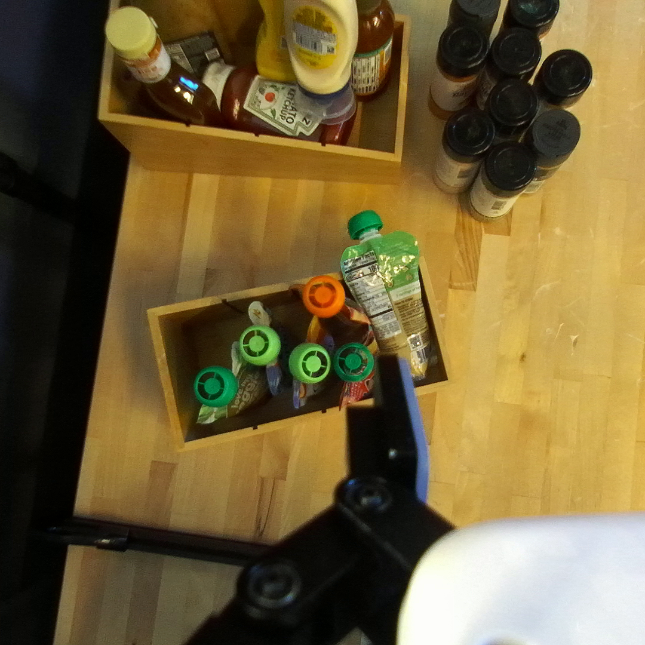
Suppose a half-photo thumbnail must include the black-lidded jar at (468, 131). Which half, left or right, should it show?
Options: left | right
Answer: right
Suppose the picture is rotated 270 degrees counterclockwise. Is the black-lidded jar then in the top or bottom half?
Options: bottom | top
Answer: bottom
